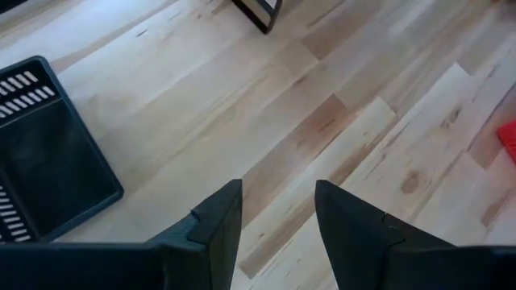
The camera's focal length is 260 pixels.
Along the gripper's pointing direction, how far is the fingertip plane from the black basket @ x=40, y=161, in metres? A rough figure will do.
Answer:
0.15 m
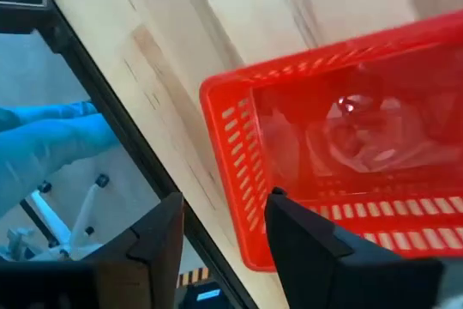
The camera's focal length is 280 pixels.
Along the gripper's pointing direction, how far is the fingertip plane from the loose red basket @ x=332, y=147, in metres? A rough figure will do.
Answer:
0.08 m
